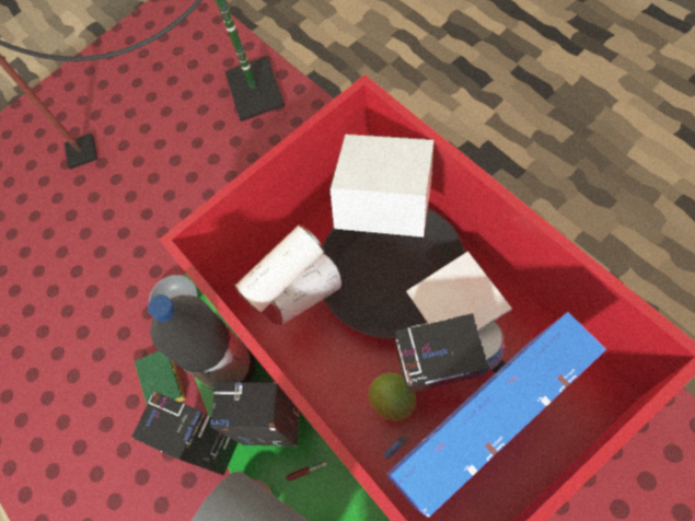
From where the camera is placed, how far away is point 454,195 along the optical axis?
1.013 metres

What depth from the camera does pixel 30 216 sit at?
1241 mm

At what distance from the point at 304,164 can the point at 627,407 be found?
1.967ft

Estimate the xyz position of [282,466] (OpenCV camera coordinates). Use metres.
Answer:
(-0.099, 0.316, 0.997)

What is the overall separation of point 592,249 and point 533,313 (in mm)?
766

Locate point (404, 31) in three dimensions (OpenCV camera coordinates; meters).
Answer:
(0.180, -0.729, 2.086)

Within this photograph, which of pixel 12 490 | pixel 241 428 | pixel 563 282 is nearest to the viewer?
pixel 241 428

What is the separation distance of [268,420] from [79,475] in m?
0.394

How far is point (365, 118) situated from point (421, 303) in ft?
1.046

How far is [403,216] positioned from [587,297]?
0.875 ft

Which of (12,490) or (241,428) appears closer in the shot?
(241,428)

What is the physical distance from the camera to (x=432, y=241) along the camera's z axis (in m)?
1.110

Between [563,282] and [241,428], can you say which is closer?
[241,428]

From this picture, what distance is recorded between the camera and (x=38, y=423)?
107.0 centimetres

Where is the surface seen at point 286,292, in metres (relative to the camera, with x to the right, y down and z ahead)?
(-0.091, 0.048, 0.964)

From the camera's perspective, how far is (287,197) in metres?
1.068

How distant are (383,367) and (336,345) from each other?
0.275 ft

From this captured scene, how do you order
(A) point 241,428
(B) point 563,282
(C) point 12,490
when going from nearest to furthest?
(A) point 241,428 → (B) point 563,282 → (C) point 12,490

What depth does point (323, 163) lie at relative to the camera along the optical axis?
1073mm

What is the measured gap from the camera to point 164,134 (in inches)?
50.43

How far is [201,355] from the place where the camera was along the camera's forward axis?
33.73 inches

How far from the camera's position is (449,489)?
702 millimetres
